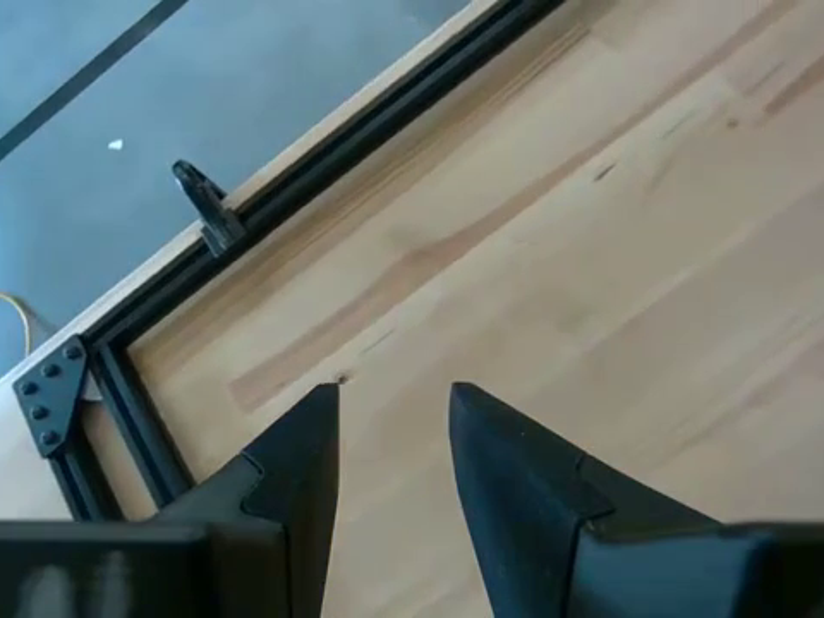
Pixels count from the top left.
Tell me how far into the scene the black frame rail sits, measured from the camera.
From the viewpoint of this photo, the black frame rail is 14.8in away.
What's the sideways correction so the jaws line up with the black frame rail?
The left-right offset of the black frame rail with respect to the end effector is 8.5in left.
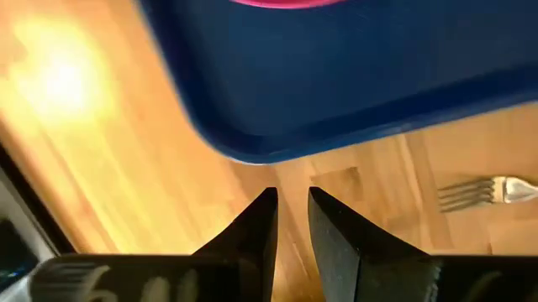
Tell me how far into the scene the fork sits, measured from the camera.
From the viewpoint of this photo, the fork is 8.6in away.
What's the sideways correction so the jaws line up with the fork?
The left-right offset of the fork with respect to the end effector is 6.7in right.
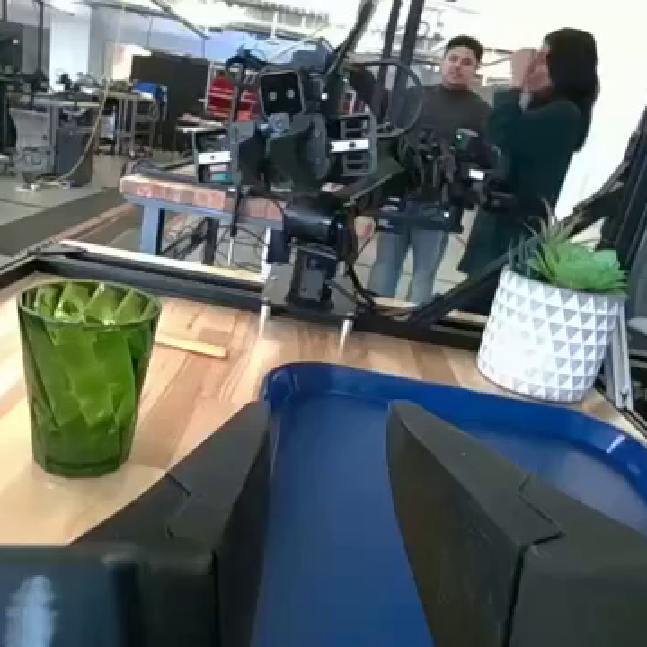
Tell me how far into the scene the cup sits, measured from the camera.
From the viewpoint of this photo, the cup is 14.6in away.
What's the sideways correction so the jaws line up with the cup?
The left-right offset of the cup with respect to the end effector is 5.3in left.
